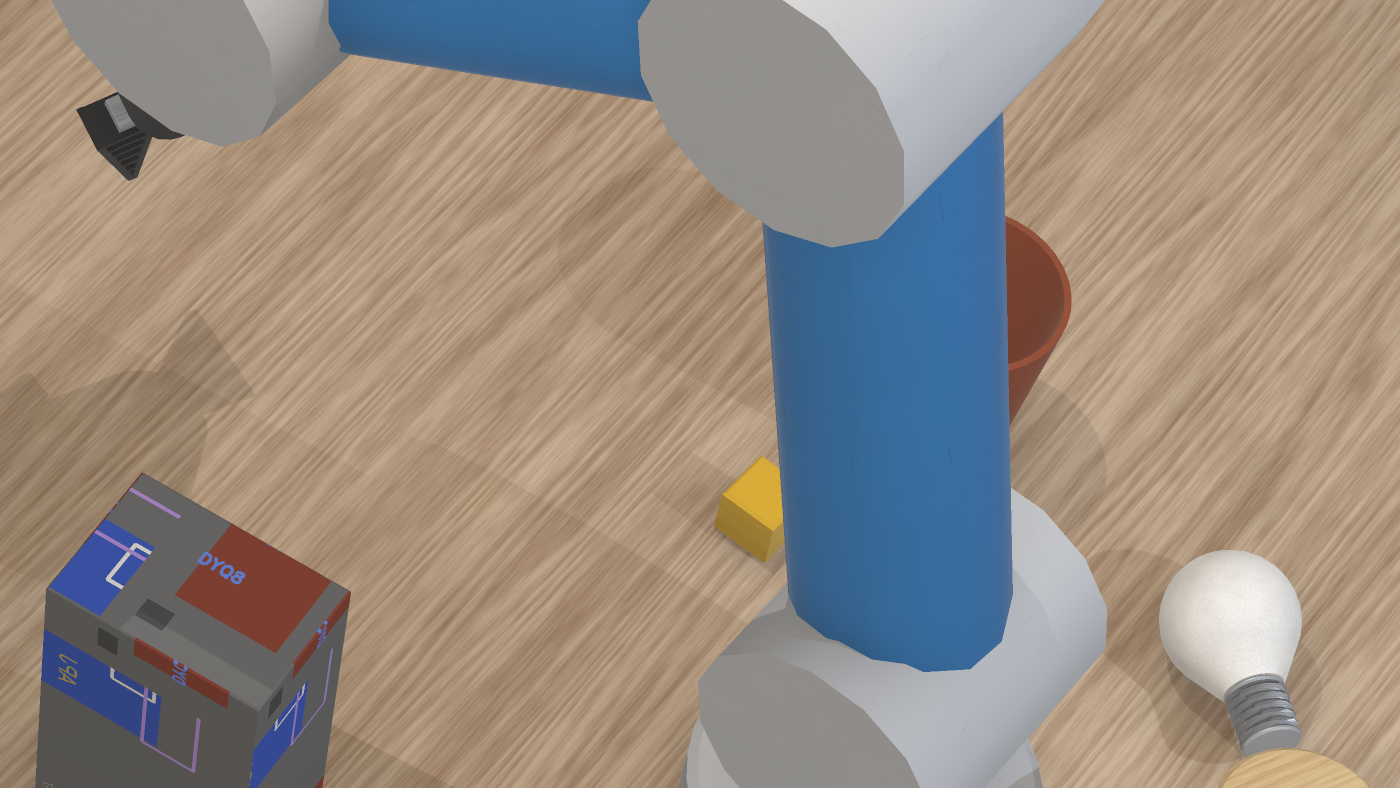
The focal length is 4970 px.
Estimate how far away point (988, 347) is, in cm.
173.7
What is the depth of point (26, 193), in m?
2.12
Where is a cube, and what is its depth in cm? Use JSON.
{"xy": [754, 510], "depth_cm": 203.9}
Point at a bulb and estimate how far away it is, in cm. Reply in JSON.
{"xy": [1237, 641], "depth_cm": 200.8}
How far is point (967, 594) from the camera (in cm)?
181.3
